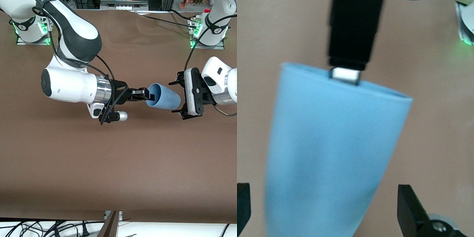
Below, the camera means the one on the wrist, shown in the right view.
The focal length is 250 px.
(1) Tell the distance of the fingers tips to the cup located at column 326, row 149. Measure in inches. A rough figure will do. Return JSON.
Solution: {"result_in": 1}
